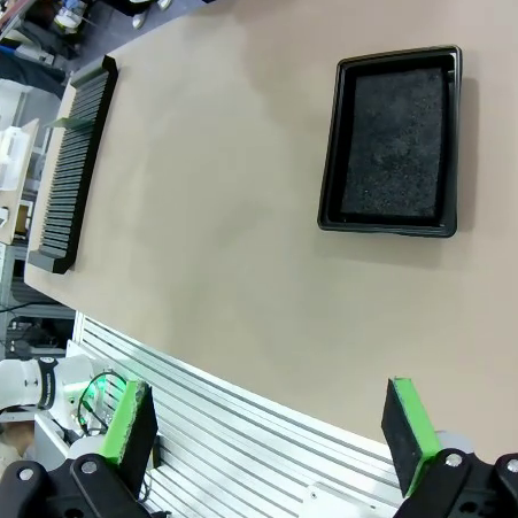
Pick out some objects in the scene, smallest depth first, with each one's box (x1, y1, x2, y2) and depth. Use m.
1. black plastic tray: [318, 46, 462, 238], 0.328 m
2. black slotted rack: [29, 56, 118, 275], 0.823 m

